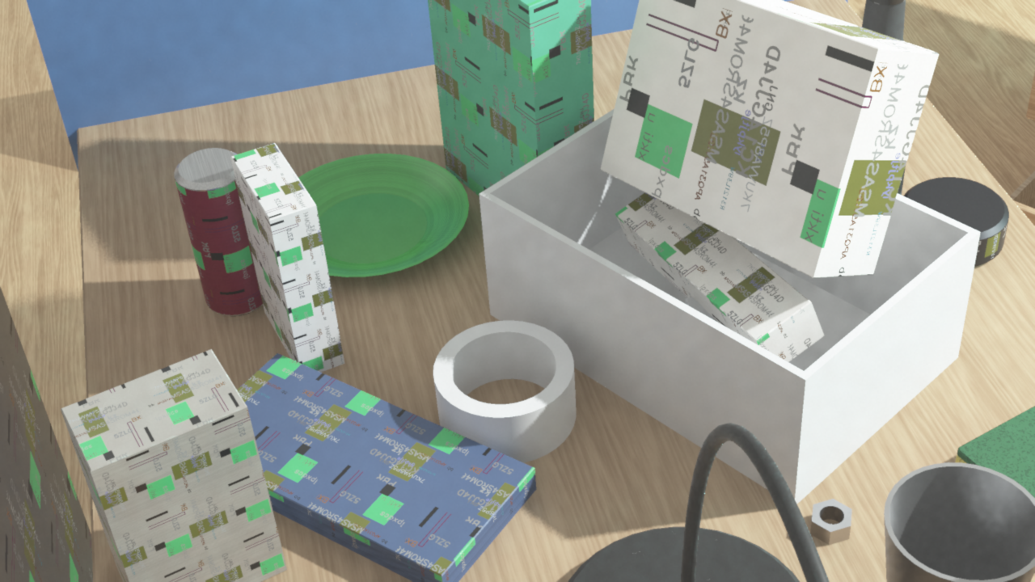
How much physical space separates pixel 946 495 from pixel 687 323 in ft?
0.672

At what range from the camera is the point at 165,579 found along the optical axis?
966mm

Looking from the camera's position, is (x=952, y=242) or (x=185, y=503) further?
(x=952, y=242)

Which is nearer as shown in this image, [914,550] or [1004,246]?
[914,550]

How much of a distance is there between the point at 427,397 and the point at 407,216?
0.221 m

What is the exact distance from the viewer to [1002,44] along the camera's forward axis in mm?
2667

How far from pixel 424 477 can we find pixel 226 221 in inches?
10.47

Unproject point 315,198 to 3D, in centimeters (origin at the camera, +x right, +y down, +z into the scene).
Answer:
(-17.6, -8.1, 132.0)

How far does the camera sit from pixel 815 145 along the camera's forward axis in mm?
1005

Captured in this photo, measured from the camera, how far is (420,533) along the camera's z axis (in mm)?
1007

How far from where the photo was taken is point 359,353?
3.871 ft

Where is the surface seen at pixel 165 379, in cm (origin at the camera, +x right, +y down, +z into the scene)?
(-21.9, 5.5, 94.1)

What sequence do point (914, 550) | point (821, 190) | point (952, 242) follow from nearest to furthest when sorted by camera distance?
point (914, 550)
point (821, 190)
point (952, 242)

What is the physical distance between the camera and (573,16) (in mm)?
1144

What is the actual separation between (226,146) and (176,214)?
0.105m

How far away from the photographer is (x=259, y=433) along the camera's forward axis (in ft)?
3.564

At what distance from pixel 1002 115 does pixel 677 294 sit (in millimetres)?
1491

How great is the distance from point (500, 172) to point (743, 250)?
0.256m

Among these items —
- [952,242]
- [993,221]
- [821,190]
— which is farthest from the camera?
[993,221]

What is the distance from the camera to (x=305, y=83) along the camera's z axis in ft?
4.837

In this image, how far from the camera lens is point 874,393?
3.446 ft

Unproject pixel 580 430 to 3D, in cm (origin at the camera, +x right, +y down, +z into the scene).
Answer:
(4.6, 10.2, 110.3)
